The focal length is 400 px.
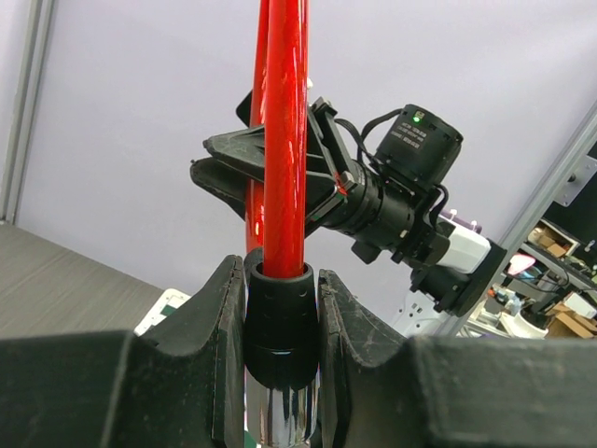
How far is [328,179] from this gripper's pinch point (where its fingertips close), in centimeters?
11.6

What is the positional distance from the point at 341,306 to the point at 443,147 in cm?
26.6

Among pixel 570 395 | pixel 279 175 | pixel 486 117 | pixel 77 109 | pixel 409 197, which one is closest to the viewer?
pixel 570 395

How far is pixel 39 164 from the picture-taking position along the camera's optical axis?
2.849 ft

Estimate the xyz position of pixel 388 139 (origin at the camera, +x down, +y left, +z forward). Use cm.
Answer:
(-7.2, -7.7, 34.4)

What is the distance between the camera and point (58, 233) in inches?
36.28

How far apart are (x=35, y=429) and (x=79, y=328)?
797mm

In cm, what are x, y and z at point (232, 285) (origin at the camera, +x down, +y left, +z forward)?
(1.8, 1.9, 11.7)

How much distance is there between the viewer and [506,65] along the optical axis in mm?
739

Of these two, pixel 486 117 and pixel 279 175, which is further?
pixel 486 117

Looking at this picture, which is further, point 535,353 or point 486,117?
point 486,117

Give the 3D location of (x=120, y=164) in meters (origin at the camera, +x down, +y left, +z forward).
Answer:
(-0.126, 0.380, 0.856)

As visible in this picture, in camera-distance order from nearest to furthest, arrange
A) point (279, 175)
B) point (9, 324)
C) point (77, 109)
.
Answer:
point (279, 175)
point (9, 324)
point (77, 109)

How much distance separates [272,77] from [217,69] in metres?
0.719

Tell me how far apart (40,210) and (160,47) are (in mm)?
466

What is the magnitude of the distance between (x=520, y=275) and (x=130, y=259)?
95.9cm

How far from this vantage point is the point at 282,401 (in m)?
0.120

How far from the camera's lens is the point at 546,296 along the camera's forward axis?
101.2cm

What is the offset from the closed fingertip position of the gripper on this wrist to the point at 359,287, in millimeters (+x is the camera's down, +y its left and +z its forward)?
(125, -143, 769)

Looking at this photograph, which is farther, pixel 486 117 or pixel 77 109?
pixel 77 109

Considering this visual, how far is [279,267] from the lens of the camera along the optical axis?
0.397 feet

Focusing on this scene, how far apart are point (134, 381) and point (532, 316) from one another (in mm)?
1651

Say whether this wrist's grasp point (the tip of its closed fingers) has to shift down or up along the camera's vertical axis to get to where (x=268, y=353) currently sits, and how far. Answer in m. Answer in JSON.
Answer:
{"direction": "down", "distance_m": 0.019}

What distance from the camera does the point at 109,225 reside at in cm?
90.5

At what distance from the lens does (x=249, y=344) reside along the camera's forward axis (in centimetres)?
7.4

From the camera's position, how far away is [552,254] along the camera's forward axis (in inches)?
38.59

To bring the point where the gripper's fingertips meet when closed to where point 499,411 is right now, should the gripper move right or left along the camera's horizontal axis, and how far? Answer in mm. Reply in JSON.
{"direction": "right", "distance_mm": 20}
